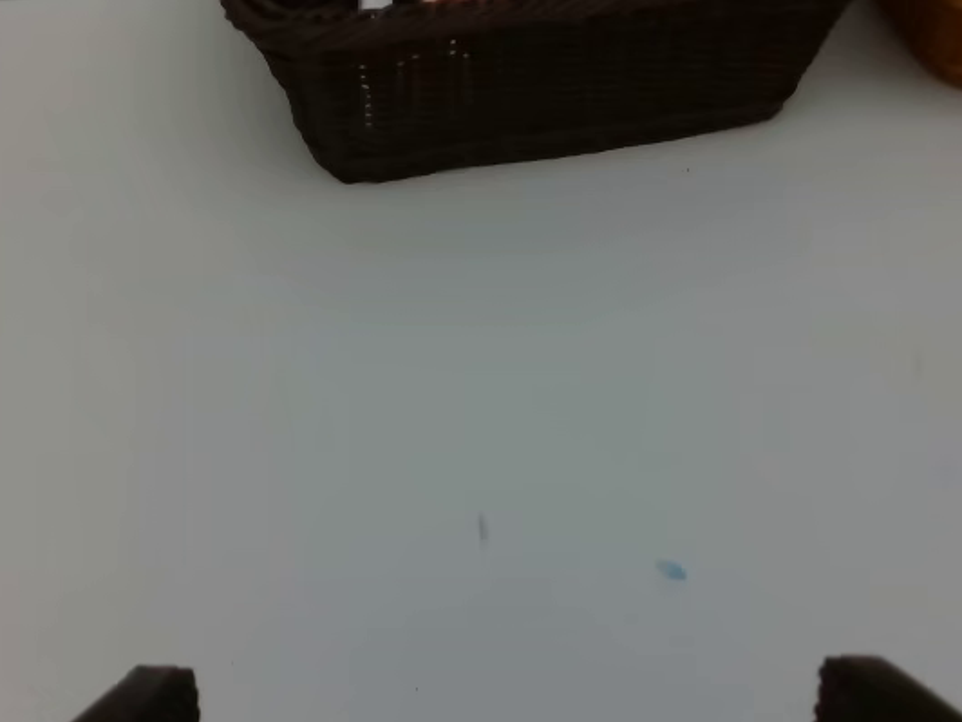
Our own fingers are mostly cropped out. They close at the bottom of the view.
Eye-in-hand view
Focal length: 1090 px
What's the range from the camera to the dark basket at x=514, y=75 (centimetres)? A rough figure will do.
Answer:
49
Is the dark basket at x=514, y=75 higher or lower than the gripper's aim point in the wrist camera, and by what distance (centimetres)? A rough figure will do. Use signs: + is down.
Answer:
-3
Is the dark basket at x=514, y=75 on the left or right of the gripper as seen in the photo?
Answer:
right
